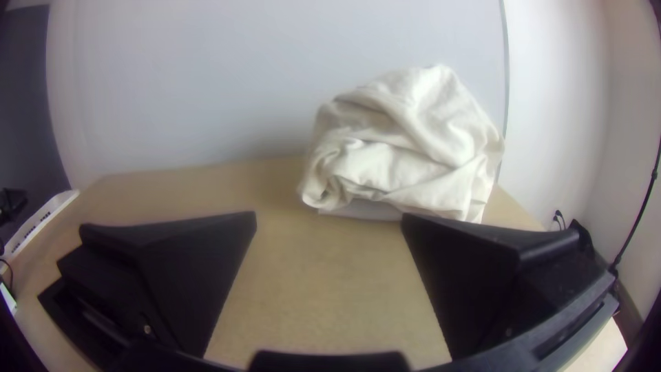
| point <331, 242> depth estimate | 28.5 cm |
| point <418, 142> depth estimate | 21.6 cm |
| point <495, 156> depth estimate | 22.8 cm |
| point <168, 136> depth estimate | 68.9 cm |
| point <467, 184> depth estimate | 20.3 cm |
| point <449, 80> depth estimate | 25.3 cm |
